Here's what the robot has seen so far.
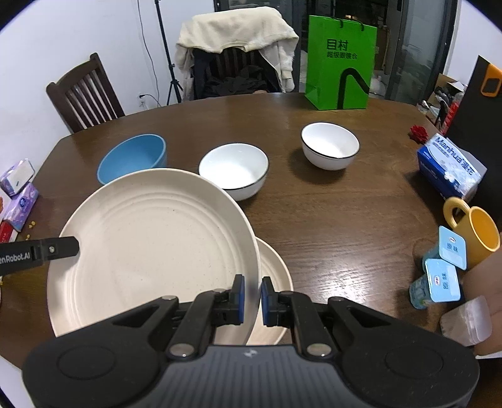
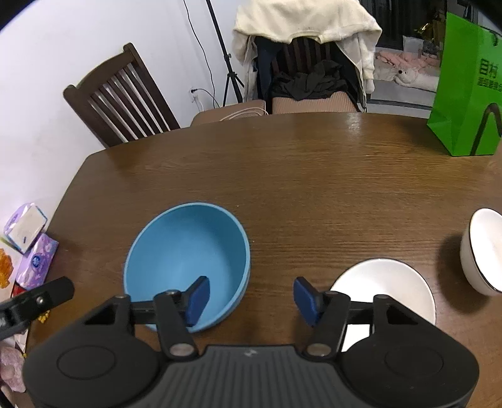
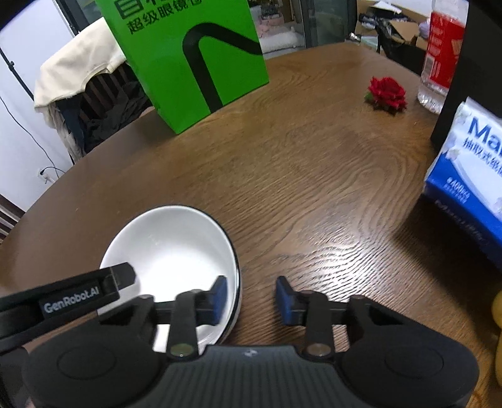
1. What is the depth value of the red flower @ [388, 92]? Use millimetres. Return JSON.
{"value_mm": 231}
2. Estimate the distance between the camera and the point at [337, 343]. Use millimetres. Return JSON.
{"value_mm": 150}
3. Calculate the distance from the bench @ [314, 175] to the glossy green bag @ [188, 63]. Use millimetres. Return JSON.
{"value_mm": 213}
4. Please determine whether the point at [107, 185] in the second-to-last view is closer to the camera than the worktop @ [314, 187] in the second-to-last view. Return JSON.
{"value": false}
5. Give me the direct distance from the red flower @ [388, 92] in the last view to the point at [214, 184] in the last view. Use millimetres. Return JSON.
{"value_mm": 254}
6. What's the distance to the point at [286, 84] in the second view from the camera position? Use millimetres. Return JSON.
{"value_mm": 933}
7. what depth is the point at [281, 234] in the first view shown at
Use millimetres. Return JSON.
{"value_mm": 366}
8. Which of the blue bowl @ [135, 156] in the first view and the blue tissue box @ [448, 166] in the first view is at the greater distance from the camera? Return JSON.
{"value": "blue bowl"}
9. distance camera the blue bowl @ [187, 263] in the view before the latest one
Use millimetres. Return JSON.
{"value_mm": 271}
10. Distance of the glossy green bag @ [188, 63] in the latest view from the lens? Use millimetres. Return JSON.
{"value_mm": 236}
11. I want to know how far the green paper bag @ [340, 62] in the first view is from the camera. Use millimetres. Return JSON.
{"value_mm": 466}
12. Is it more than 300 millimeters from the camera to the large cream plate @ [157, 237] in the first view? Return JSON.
{"value": false}
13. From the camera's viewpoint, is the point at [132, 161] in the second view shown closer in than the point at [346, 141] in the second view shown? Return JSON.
{"value": false}
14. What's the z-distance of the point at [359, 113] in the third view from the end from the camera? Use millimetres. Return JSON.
{"value_mm": 577}
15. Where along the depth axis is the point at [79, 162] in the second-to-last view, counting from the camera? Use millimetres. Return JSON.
{"value_mm": 583}
